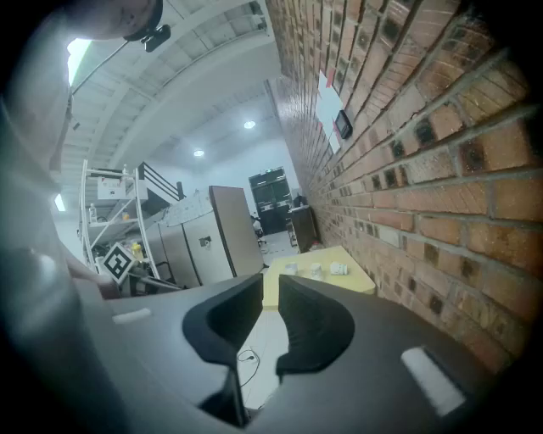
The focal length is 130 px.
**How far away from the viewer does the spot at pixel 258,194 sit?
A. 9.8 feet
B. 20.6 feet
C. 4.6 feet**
B. 20.6 feet

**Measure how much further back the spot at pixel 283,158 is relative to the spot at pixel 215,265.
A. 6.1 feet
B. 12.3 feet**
B. 12.3 feet

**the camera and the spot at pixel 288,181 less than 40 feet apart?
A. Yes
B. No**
A. Yes

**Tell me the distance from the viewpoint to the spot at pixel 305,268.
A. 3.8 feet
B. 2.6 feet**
B. 2.6 feet

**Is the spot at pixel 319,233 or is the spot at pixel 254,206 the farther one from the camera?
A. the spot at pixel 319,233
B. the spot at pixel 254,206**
B. the spot at pixel 254,206

